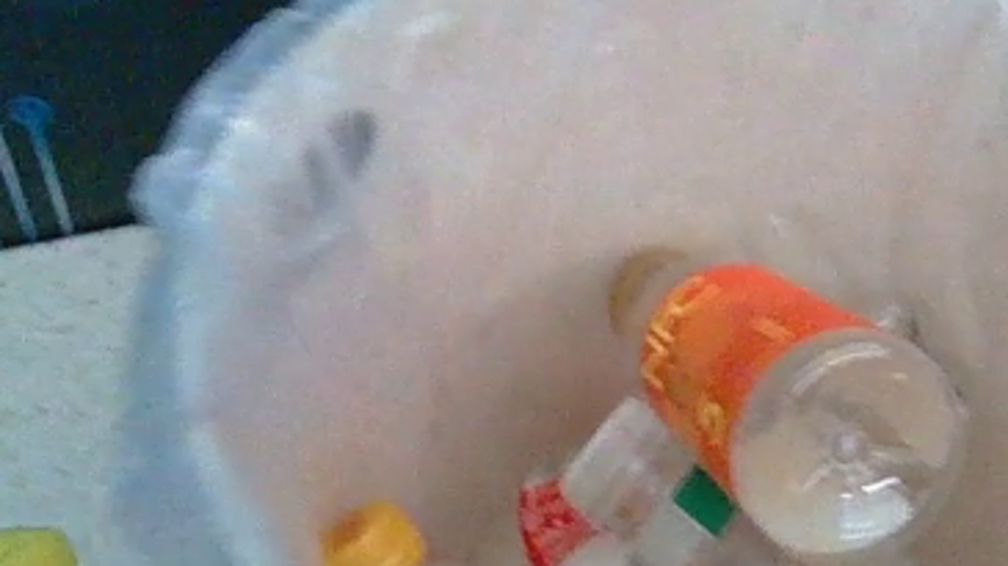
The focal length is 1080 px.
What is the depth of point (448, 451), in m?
0.39
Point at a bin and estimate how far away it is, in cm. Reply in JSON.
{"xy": [396, 197], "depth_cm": 30.1}
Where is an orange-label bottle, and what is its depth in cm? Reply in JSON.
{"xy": [727, 321], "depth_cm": 28.6}
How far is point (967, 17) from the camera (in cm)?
31.3
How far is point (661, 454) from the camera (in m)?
0.33
